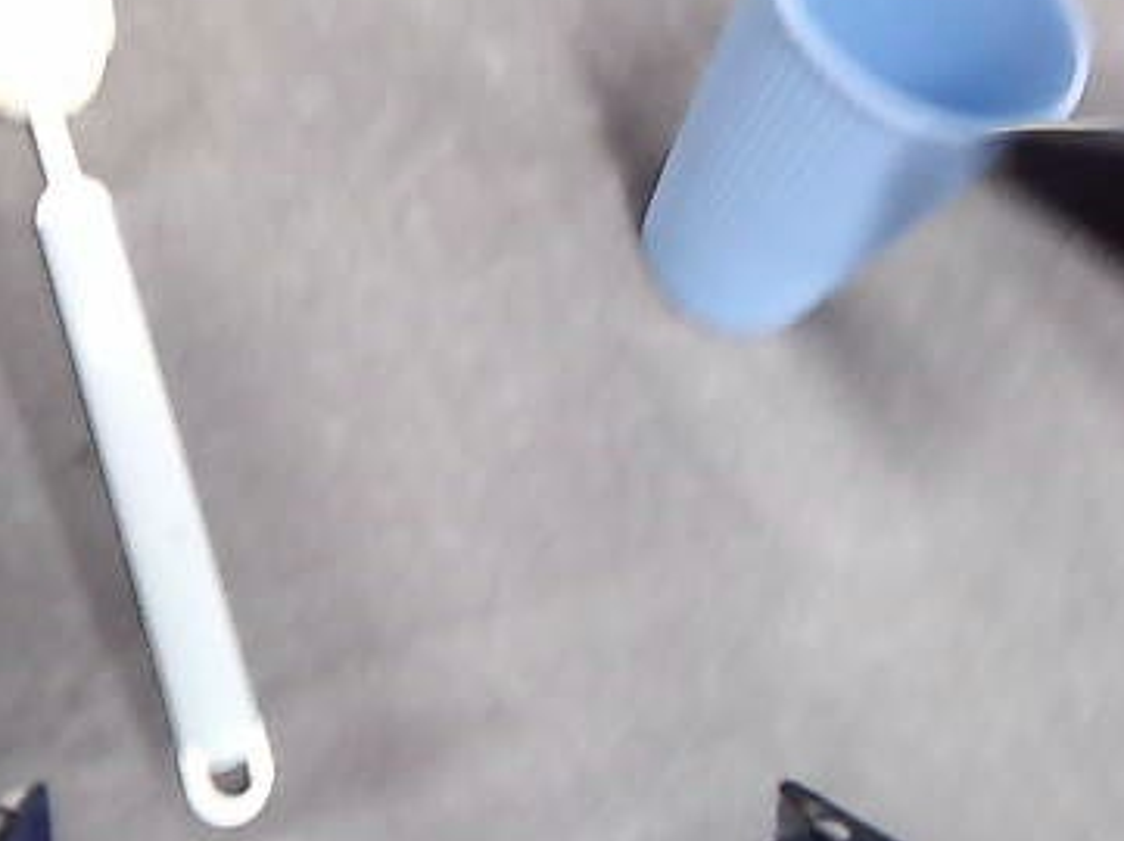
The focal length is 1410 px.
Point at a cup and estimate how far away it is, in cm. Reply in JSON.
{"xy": [907, 26], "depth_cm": 34.8}
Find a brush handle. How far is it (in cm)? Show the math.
Position in the image: (169, 549)
Opposite edges: (68, 166), (241, 823)
Apparent size = √((241 - 68)² + (823 - 166)²) = 679 px
True size ≈ 17.4 cm
Distance = focal length · true size / apparent size = 1410 · 17.4 / 679 = 36.1 cm
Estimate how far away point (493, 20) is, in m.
0.447
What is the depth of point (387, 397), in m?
0.382
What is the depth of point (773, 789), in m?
0.362
